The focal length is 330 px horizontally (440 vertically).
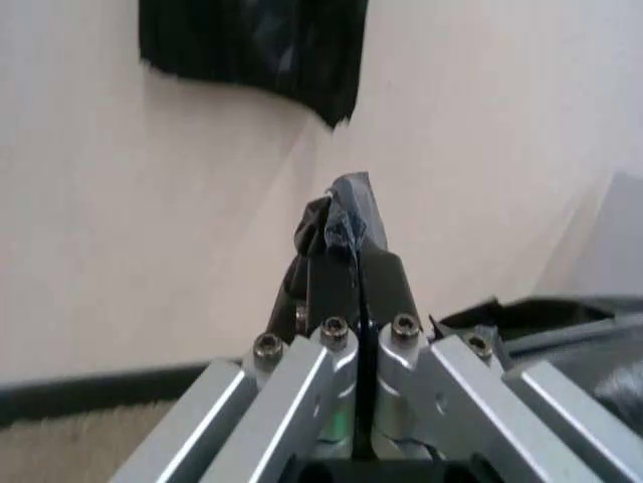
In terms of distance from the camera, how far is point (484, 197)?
2.209 feet

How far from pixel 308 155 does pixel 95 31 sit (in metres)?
0.281

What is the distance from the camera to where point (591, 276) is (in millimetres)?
861

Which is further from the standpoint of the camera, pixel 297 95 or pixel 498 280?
pixel 498 280

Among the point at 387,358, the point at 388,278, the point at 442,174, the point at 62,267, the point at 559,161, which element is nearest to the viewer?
the point at 387,358

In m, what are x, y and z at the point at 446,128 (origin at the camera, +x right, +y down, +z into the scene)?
(0.226, -0.154, 0.579)

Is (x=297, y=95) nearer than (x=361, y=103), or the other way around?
(x=297, y=95)

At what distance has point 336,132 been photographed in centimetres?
50.2

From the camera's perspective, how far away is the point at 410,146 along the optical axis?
56.3 centimetres

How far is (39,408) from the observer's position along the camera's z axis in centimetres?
46.3

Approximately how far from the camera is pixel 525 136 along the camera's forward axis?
2.166 ft

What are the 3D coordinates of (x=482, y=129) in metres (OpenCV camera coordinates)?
(0.307, -0.161, 0.612)

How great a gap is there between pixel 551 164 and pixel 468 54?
0.331m

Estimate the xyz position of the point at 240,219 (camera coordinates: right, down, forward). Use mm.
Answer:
(-119, -27, 490)

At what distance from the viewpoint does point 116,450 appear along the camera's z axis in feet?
1.527

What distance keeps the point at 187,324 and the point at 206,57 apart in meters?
0.302

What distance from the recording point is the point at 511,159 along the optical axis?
66.7 cm

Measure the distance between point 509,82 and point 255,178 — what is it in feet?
1.598

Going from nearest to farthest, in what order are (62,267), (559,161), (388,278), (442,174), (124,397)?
(388,278) < (62,267) < (124,397) < (442,174) < (559,161)

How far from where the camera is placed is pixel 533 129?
0.663m

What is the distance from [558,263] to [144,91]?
98.6 centimetres

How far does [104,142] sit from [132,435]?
12.76 inches
